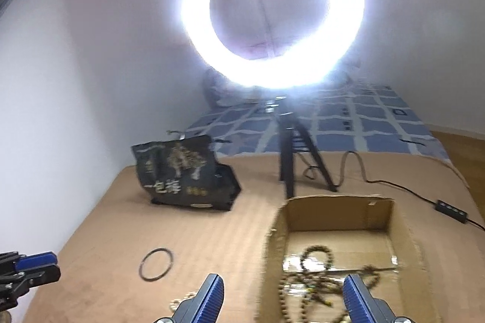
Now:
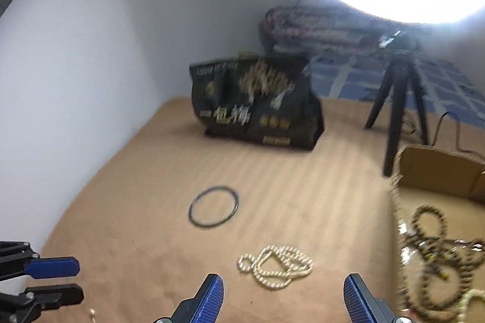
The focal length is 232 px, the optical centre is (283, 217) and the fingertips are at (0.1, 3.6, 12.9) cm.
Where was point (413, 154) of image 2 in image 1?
[297, 204]
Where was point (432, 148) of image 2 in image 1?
[318, 193]
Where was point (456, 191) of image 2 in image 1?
[351, 226]
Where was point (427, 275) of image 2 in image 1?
[306, 304]
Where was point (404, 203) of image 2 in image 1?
[294, 246]
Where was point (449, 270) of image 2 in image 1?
[334, 297]
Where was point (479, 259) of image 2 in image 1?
[368, 284]
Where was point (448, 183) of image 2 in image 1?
[338, 221]
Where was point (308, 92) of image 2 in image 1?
[214, 166]
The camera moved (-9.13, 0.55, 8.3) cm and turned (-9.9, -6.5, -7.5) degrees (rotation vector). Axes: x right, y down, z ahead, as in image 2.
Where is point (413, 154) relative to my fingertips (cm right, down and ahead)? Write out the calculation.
Match in image 1: (297, 204)
Lens distortion: too large to triangulate
Depth by eye ~ 23.6 cm
Right of the camera ~ 15.3 cm
Down from the camera ~ -7.4 cm
Offset = (right, down, depth) - fingertips = (15.3, -7.4, 23.6) - (0.1, 3.6, 12.9) = (15.2, -11.0, 10.7) cm
Between the fingers? no
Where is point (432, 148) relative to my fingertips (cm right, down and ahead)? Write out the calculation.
Match in image 1: (318, 193)
Lens distortion: too large to triangulate
Depth by eye ~ 22.4 cm
Right of the camera ~ 17.5 cm
Down from the camera ~ -8.1 cm
Offset = (right, down, depth) - fingertips = (17.5, -8.1, 22.4) - (0.1, 3.6, 12.9) = (17.4, -11.7, 9.5) cm
Between the fingers? no
